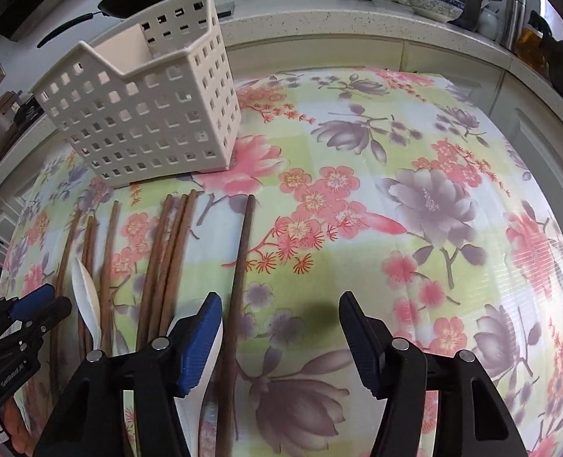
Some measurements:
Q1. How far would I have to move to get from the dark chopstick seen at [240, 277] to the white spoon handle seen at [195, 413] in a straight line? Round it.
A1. approximately 9 centimeters

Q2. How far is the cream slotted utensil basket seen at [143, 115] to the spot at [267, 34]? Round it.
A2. approximately 22 centimeters

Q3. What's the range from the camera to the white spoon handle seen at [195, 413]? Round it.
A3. approximately 10 centimeters

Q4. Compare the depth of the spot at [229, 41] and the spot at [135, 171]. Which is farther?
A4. the spot at [229, 41]

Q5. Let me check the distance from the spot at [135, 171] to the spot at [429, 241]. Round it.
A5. approximately 24 centimeters

